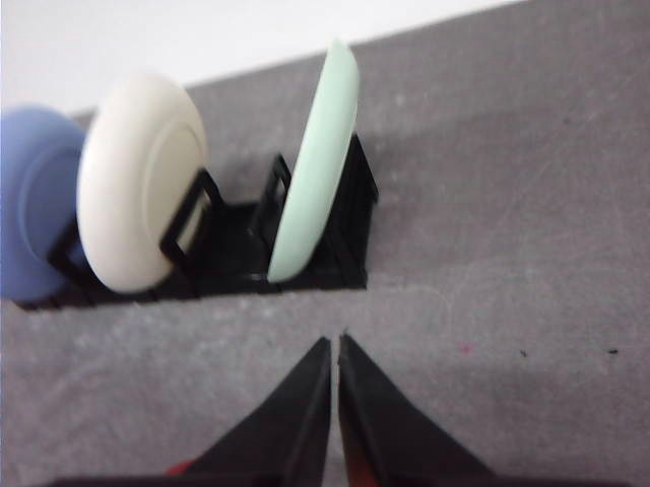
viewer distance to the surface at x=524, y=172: 413 millimetres.
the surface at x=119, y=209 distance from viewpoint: 339 millimetres.
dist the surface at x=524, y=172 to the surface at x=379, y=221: 136 millimetres.
